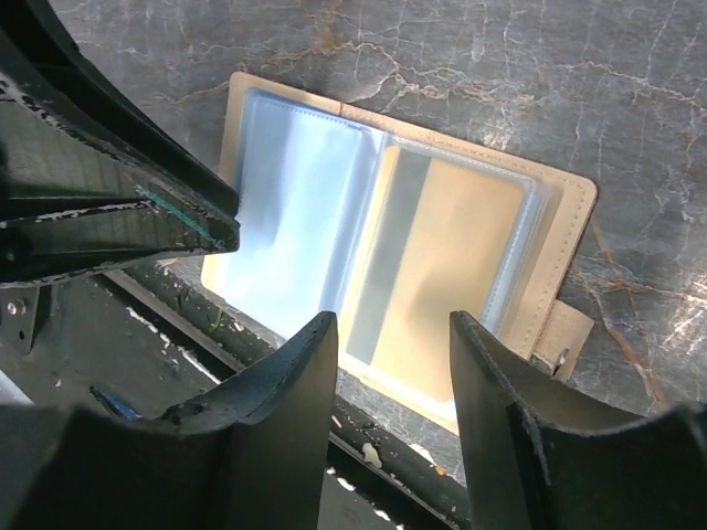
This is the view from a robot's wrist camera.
Guess how far the spot at pixel 602,165 is from the lens. Answer in cm.
About 14.5 cm
Guess how far the spot at pixel 614,181 is from the lens. Answer in cm.
About 14.4 cm
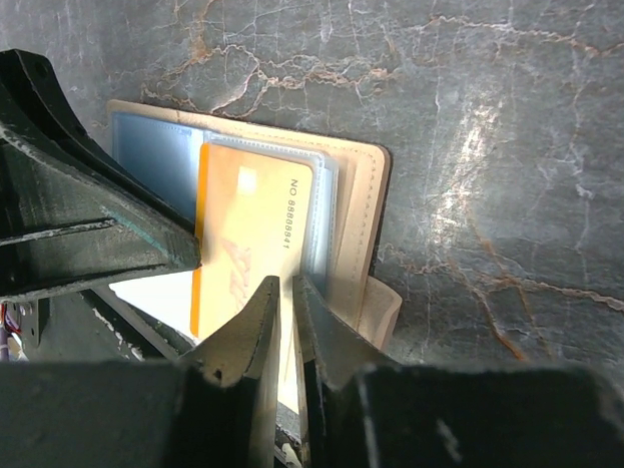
Guess how far the spot at pixel 48,236 is from the lens. Answer in cm.
About 15.8 cm
Guess how far the spot at pixel 473,168 is from the lens. Answer in cm.
About 11.6 cm
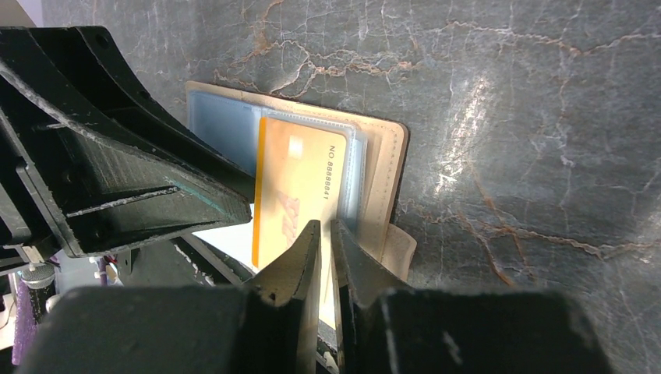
Guess how far the spot at pixel 637,34 is from the lens. Answer in cm.
About 8.5 cm
Guess how far the spot at pixel 207,37 is from the lens. Answer in cm.
About 20.7 cm
